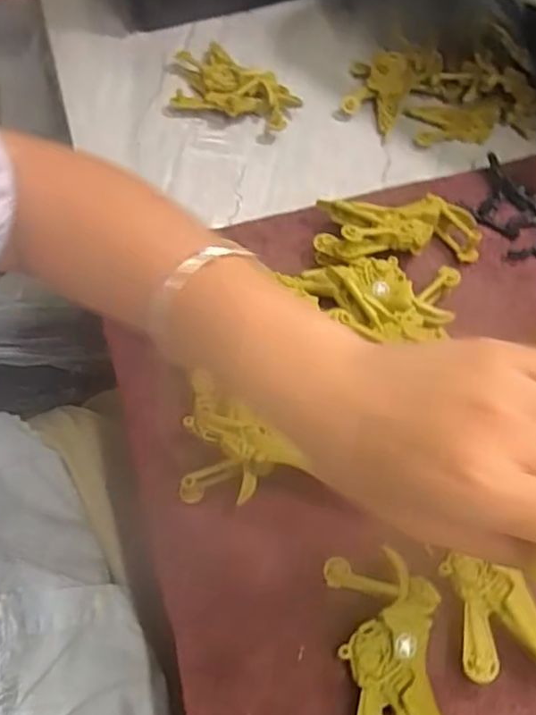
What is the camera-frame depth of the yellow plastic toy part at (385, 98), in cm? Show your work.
Edge pixels: (410, 53), (377, 131)
Actual size across the line of sight ≈ 6.7 cm
Size in the image = √((410 - 377)² + (131 - 53)²) = 85 px
Focal length ≈ 630 px
Depth = focal length × actual size / size in the image = 630 × 6.7 / 85 = 49.7 cm
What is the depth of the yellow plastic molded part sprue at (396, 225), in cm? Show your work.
Edge pixels: (314, 238), (481, 239)
Actual size across the line of sight ≈ 11.2 cm
Size in the image = √((481 - 314)² + (239 - 238)²) = 167 px
Depth = focal length × actual size / size in the image = 630 × 11.2 / 167 = 42.3 cm
